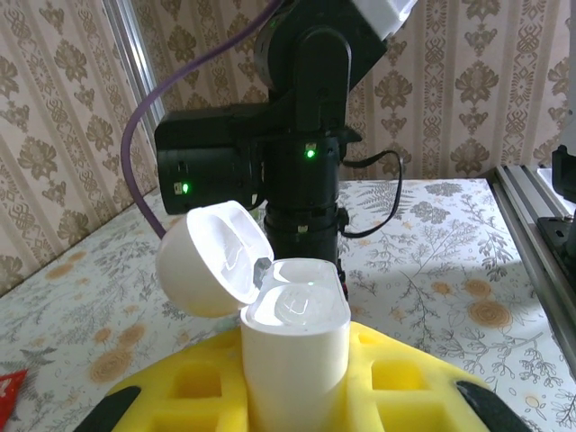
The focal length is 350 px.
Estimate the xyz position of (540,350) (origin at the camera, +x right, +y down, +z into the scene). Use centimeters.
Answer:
(22.5, 12.1, 31.3)

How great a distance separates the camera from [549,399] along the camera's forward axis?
0.275 metres

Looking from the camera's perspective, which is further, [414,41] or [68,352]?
[414,41]

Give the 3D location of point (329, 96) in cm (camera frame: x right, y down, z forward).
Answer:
(2.2, -6.9, 20.3)

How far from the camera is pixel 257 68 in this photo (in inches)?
9.41

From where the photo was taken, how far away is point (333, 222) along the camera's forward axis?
26.1cm

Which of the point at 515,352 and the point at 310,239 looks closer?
the point at 310,239

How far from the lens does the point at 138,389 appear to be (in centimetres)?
6.0

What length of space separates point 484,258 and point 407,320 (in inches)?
5.89

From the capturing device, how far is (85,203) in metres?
0.671

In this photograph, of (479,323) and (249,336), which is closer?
(249,336)

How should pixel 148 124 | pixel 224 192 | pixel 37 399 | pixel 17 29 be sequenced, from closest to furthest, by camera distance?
pixel 224 192, pixel 37 399, pixel 17 29, pixel 148 124

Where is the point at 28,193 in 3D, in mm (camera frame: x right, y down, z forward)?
(-432, -37, 570)

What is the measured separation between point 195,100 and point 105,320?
524mm

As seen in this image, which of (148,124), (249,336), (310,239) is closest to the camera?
(249,336)

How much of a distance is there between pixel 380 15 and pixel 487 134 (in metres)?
0.539

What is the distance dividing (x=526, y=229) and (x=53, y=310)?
655mm

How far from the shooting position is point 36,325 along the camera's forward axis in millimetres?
448

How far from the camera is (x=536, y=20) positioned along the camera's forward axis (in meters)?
0.546

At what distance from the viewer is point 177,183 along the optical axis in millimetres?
221

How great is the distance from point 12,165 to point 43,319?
0.857ft

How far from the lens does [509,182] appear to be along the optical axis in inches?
23.62

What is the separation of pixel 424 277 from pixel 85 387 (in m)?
0.387
